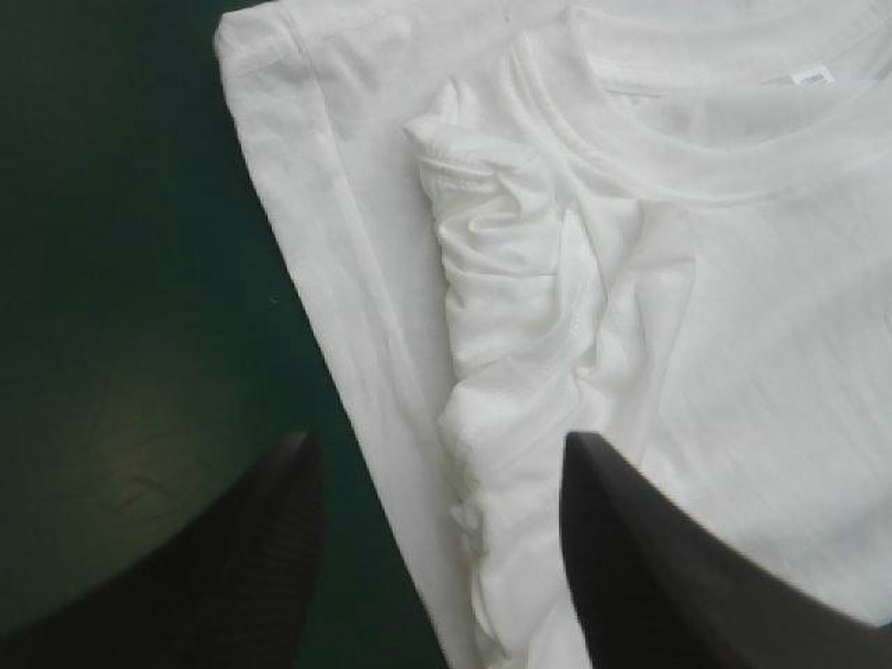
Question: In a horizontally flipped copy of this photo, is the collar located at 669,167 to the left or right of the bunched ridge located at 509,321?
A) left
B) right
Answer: A

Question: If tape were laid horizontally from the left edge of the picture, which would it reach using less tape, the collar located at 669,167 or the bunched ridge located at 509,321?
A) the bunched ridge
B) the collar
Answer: A

